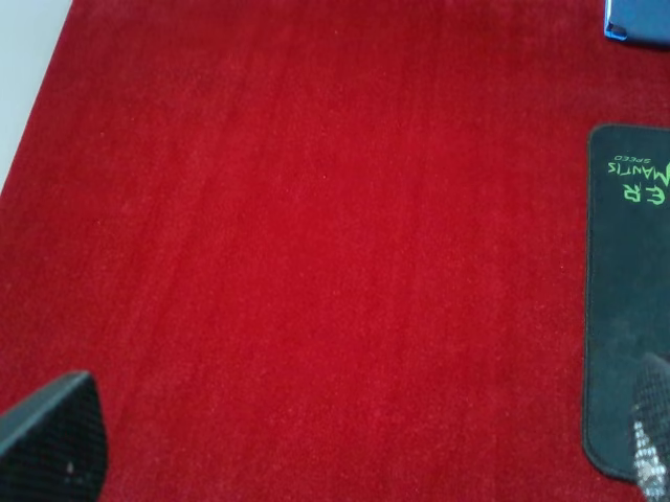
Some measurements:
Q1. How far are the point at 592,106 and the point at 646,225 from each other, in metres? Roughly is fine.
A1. 0.11 metres

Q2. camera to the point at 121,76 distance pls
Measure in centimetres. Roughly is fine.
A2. 49 centimetres

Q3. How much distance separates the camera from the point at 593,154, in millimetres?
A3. 437 millimetres

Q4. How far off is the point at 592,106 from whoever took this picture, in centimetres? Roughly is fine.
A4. 46 centimetres

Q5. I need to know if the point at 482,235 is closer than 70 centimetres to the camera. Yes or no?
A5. yes

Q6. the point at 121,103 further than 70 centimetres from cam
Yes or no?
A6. no

